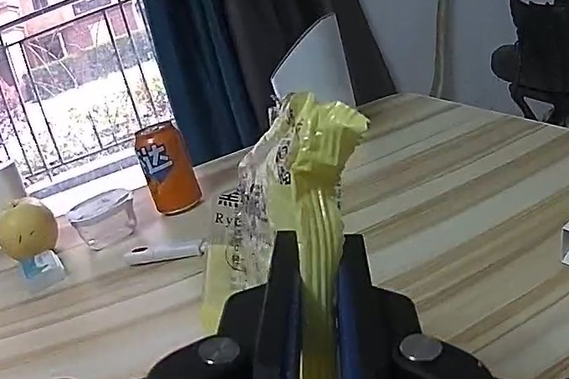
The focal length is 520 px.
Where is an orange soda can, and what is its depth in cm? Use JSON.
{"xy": [161, 150], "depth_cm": 61.4}
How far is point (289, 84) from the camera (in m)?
0.718
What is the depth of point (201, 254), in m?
0.500
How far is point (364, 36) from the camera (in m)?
1.546
